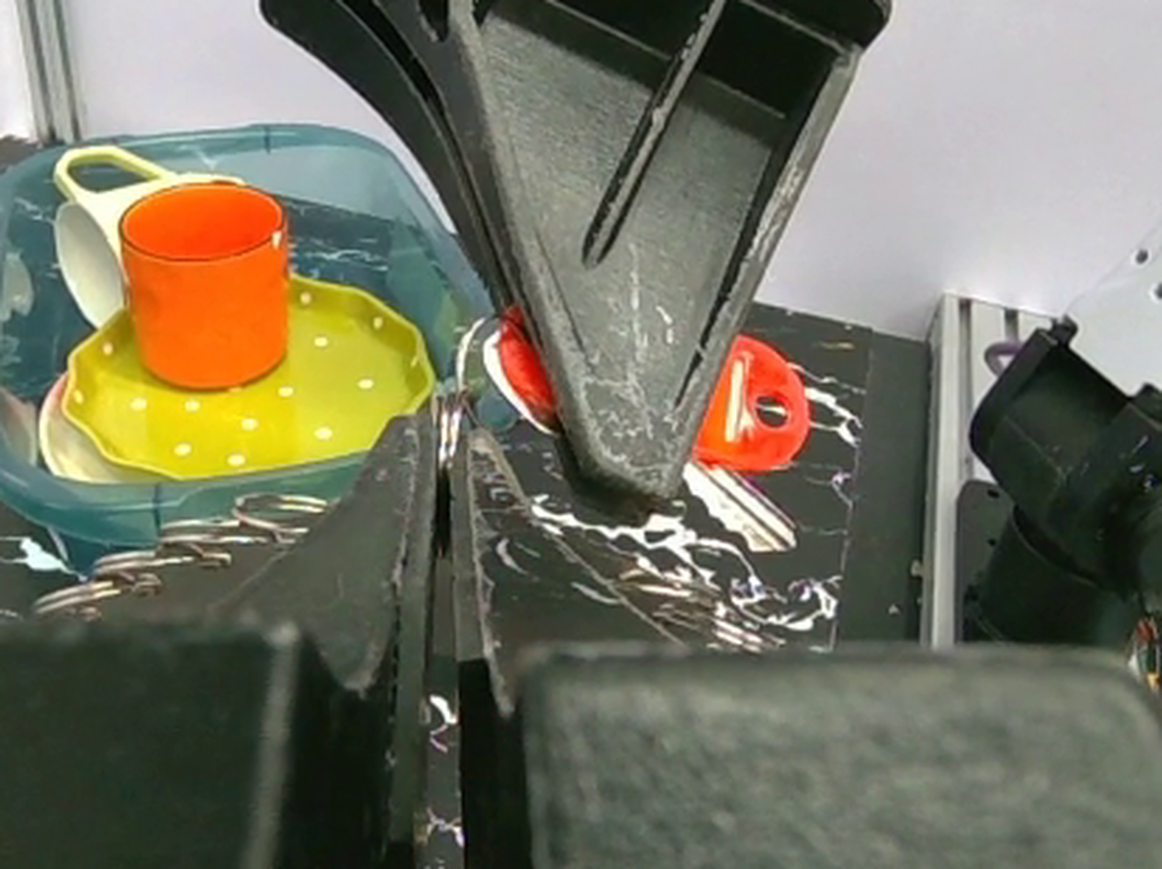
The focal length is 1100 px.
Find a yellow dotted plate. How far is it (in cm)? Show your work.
Pixel: (353, 375)
Edges: (69, 416), (423, 348)
Apparent size = √((423 − 69)² + (416 − 348)²) = 360 px
Real size ≈ 19.1 cm
Depth = focal length × real size ÷ apparent size = 1100 × 19.1 ÷ 360 = 58.4 cm
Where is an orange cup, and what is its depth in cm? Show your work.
Pixel: (201, 243)
Edges: (197, 183), (221, 387)
Apparent size = √((221 − 197)² + (387 − 183)²) = 205 px
Real size ≈ 11.5 cm
Depth = focal length × real size ÷ apparent size = 1100 × 11.5 ÷ 205 = 61.7 cm
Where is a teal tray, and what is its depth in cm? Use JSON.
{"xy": [369, 234], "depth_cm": 76.3}
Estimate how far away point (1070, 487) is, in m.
0.418
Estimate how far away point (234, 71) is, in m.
0.865
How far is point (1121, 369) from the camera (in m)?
0.410
